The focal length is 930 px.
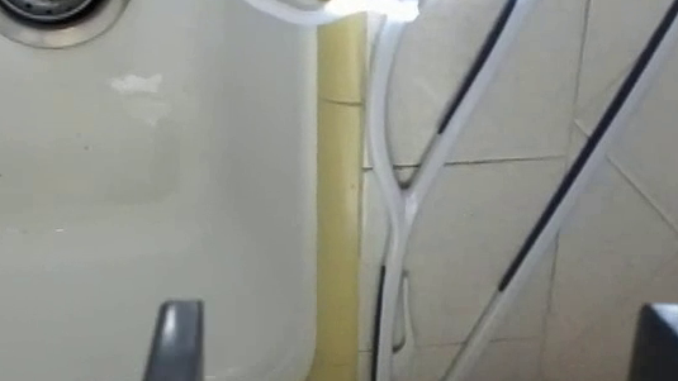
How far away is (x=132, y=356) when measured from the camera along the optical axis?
56.1cm

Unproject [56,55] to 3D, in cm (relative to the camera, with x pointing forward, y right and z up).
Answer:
(60.7, -18.8, 9.0)

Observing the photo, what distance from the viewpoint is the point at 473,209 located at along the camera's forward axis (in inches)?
20.00

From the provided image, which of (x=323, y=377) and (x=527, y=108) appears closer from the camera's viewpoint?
(x=527, y=108)

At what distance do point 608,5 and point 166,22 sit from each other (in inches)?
10.99

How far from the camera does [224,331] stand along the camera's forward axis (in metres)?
0.574

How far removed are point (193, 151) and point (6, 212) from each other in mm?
138

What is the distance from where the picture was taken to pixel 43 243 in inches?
24.96

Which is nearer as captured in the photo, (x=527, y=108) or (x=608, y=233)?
(x=527, y=108)

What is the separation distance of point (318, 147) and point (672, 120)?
186 mm

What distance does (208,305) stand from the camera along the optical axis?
59.9 cm

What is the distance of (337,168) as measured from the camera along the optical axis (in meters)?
0.488

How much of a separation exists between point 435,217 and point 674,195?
0.133 meters

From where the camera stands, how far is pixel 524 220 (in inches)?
20.35

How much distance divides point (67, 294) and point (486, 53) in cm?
31.7

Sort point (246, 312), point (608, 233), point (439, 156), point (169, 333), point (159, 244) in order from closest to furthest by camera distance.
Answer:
point (169, 333), point (439, 156), point (608, 233), point (246, 312), point (159, 244)

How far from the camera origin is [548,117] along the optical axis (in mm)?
496

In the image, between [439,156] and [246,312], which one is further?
[246,312]

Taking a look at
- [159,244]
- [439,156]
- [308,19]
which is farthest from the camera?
[159,244]

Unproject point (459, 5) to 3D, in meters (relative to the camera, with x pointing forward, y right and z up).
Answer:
(0.463, 0.057, 0.089)

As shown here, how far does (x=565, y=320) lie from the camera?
54.7cm

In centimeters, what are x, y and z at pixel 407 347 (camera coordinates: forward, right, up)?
(53.1, 3.8, -9.0)

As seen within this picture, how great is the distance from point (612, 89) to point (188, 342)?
399 mm
